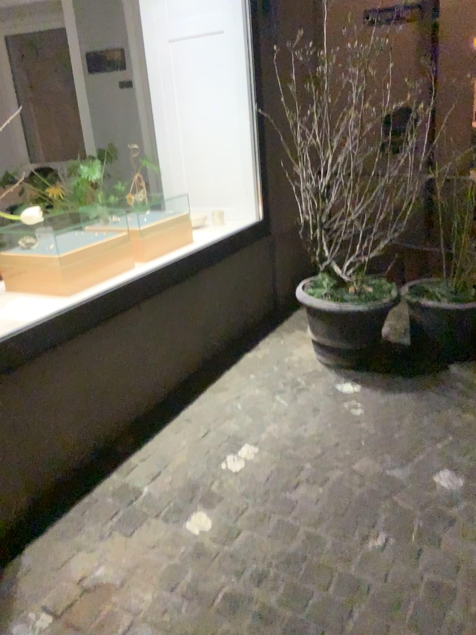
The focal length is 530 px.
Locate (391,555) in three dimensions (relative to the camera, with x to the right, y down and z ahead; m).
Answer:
(0.50, 0.79, 1.72)

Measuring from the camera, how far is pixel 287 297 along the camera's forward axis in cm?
387

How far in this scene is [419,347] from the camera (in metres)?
2.96

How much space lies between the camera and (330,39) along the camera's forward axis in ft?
8.32

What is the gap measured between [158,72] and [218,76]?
1.52 feet

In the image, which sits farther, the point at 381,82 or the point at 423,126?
the point at 423,126

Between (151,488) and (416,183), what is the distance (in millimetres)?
2025

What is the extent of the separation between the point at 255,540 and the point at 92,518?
1.91ft

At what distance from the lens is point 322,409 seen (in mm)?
2557

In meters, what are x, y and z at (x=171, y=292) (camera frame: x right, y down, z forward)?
(-0.33, -0.09, 2.68)

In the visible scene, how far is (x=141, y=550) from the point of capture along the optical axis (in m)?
1.75

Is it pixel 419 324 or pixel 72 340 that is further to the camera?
pixel 419 324

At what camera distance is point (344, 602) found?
154 cm

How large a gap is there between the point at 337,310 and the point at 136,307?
996 millimetres

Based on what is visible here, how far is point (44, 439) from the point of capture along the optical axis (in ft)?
6.54

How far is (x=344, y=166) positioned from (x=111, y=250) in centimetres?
128

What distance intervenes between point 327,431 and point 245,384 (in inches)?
22.9

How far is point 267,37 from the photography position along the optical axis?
3.60 metres

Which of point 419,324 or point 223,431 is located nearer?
point 223,431

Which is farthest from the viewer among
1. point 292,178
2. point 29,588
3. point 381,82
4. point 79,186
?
point 292,178

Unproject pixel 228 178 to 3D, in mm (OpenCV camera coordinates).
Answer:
(-60, -894, 3586)

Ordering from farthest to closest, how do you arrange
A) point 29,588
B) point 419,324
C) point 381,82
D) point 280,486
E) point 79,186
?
point 79,186 → point 419,324 → point 381,82 → point 280,486 → point 29,588

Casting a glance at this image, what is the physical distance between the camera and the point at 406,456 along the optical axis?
2.21 m
